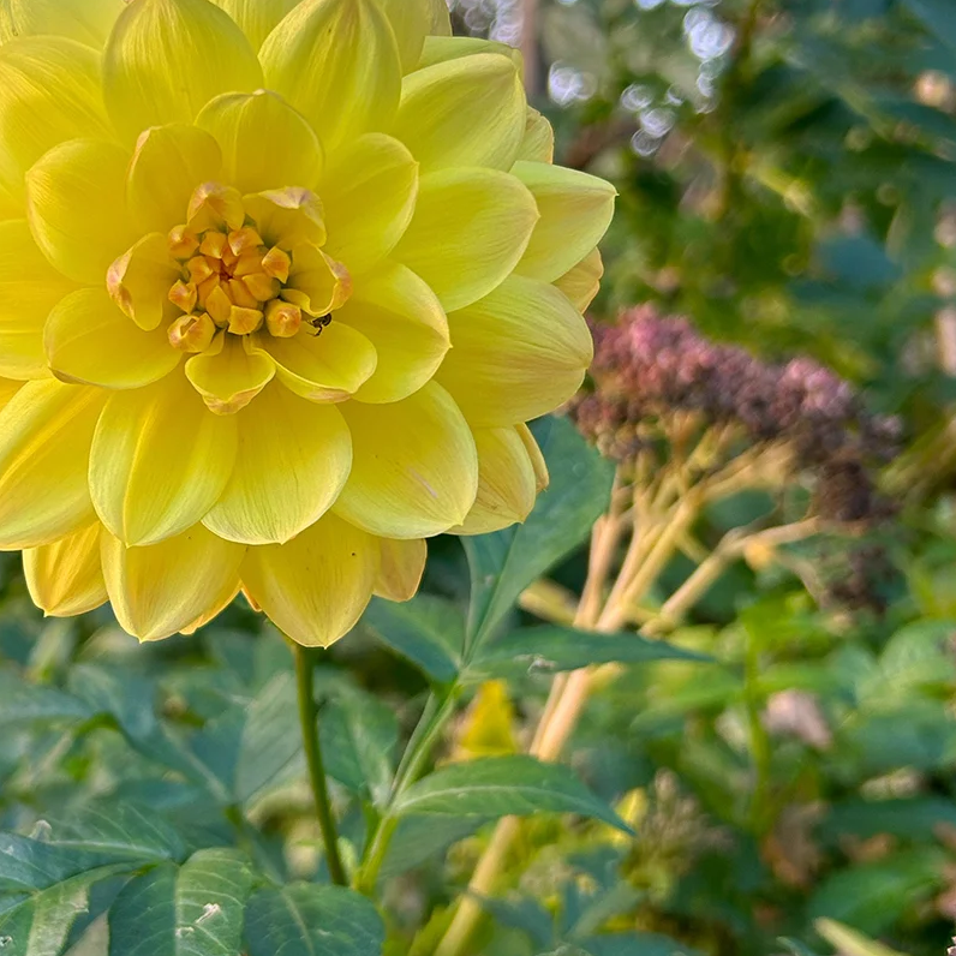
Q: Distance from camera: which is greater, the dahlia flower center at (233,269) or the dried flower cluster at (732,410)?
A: the dried flower cluster
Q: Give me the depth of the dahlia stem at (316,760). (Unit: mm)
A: 267 mm
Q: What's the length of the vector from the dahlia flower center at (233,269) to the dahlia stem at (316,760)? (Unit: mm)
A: 75 mm
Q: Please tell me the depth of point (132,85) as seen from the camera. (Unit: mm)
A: 252 mm
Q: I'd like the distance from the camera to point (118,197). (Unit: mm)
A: 257 mm
